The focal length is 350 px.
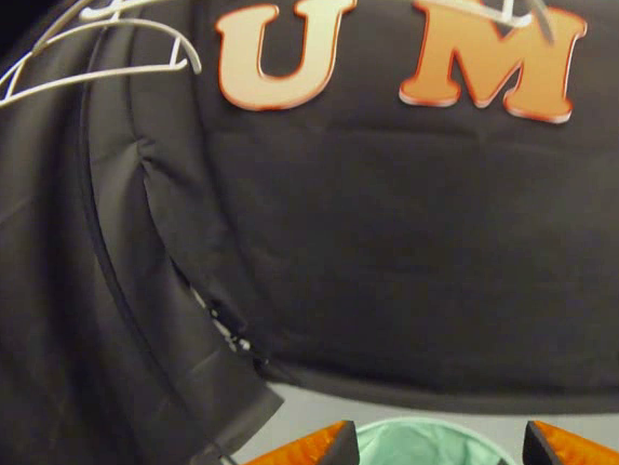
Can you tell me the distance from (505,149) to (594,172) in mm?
208

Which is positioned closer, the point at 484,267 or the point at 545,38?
the point at 545,38

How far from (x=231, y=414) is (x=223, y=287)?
46.3 centimetres

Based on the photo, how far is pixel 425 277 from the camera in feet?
2.591

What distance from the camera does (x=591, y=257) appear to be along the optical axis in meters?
0.594

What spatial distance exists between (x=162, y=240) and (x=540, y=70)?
3.376 ft

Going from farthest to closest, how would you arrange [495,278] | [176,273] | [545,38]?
[176,273] → [495,278] → [545,38]

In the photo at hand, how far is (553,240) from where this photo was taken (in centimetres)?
61.7

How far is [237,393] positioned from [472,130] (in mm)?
1060

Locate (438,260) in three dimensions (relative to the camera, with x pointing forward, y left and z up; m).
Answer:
(0.758, -0.297, -0.071)

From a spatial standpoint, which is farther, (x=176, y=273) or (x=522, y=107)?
(x=176, y=273)

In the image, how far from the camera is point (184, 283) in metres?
1.014

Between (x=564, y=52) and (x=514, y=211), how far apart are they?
403 millimetres

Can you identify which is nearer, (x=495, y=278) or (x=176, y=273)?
(x=495, y=278)

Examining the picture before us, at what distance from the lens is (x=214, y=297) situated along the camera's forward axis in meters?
1.035

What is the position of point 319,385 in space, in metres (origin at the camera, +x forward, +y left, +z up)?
(1.009, 0.000, -0.541)

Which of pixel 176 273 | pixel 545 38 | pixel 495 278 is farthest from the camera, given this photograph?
pixel 176 273

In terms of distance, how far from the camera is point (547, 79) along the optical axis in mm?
480

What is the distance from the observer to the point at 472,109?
1.939 ft

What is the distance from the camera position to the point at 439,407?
846mm

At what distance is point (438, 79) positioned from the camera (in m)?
0.593

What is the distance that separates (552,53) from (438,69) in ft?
0.739

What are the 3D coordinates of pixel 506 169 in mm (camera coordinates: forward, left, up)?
(599, -378, 157)
